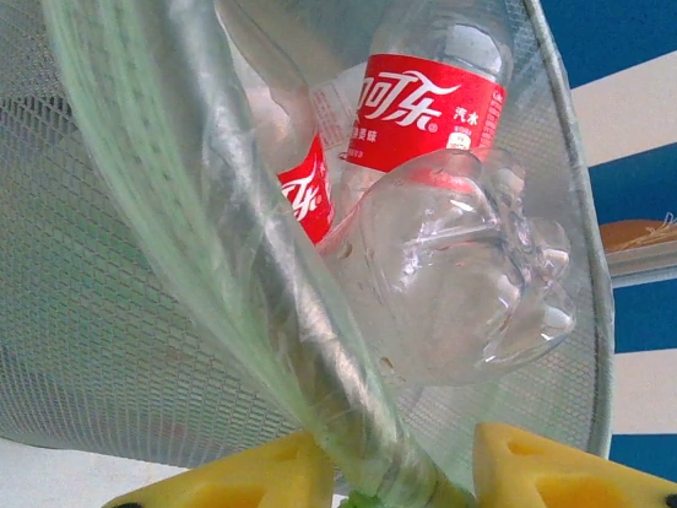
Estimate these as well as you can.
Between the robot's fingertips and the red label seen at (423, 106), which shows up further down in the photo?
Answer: the robot's fingertips
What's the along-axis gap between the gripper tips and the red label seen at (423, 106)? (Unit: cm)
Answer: around 13.1 cm
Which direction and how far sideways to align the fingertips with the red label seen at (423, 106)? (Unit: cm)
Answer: right by 1.0 cm
